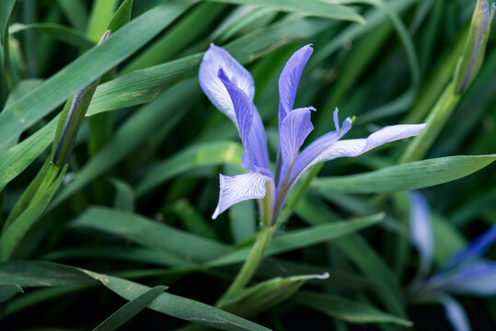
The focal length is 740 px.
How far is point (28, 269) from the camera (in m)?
0.28
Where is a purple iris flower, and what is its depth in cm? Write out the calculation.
Position in the image: (291, 131)
Opposite edges: (201, 85), (361, 154)
Size in pixels = sqrt((361 - 201)^2 + (154 - 85)^2) = 174 px
True size ≈ 6.0 cm
Distance from the camera = focal length * true size / size in pixels = 740 * 6.0 / 174 = 25.5 cm
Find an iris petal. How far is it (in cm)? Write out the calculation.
Position in the image: (248, 128)
Opposite edges: (221, 68), (267, 175)
Size in pixels = sqrt((267 - 221)^2 + (175 - 68)^2) = 116 px
True size ≈ 3.8 cm
Distance from the camera = focal length * true size / size in pixels = 740 * 3.8 / 116 = 24.2 cm
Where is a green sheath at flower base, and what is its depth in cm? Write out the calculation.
Position in the image: (73, 119)
Opposite edges: (54, 163), (109, 30)
Size in pixels = sqrt((109 - 54)^2 + (163 - 30)^2) = 144 px
True size ≈ 5.0 cm
Distance from the camera = focal length * true size / size in pixels = 740 * 5.0 / 144 = 25.7 cm
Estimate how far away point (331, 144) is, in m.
0.25
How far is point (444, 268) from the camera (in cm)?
37.4
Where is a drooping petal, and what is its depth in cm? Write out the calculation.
Position in the image: (367, 142)
Opposite edges: (308, 165), (424, 124)
Size in pixels = sqrt((424 - 308)^2 + (165 - 124)^2) = 123 px
True size ≈ 4.0 cm
Distance from the camera = focal length * true size / size in pixels = 740 * 4.0 / 123 = 24.1 cm
